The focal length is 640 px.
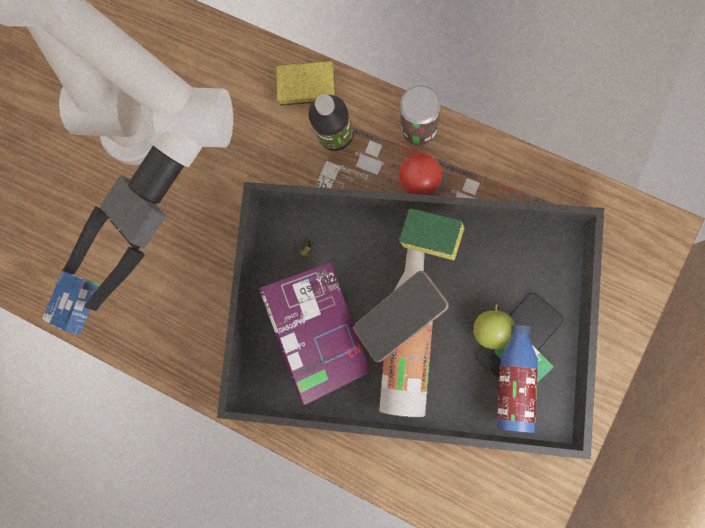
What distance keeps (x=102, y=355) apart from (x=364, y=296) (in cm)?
48.9

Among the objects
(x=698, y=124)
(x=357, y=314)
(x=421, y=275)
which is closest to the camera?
(x=421, y=275)

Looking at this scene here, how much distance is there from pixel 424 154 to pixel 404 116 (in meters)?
0.08

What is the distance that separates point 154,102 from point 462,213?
1.775 ft

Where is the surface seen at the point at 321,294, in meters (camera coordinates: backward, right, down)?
(-1.089, -0.053, 0.051)

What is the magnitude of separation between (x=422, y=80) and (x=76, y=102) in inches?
50.68

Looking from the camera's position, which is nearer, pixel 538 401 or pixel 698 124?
pixel 538 401

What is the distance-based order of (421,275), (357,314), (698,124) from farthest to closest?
1. (698,124)
2. (357,314)
3. (421,275)

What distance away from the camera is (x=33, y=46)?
4.129 ft

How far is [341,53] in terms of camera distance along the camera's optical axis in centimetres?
211.1

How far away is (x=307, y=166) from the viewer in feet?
3.86

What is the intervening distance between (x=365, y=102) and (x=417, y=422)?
58.1 cm

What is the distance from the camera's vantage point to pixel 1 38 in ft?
4.16

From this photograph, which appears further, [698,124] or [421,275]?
[698,124]

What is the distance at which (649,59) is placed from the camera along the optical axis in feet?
6.60

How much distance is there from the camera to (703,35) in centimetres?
200.5

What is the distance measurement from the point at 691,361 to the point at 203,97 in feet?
2.87

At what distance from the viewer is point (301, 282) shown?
107.4 cm

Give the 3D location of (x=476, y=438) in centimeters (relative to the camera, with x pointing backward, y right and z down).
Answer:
(-102.7, 19.7, 27.9)

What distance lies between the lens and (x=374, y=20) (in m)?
2.11

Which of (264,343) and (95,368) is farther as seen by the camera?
(95,368)

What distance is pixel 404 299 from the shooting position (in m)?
1.04

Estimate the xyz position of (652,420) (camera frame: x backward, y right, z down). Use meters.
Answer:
(-1.081, 0.503, 0.262)
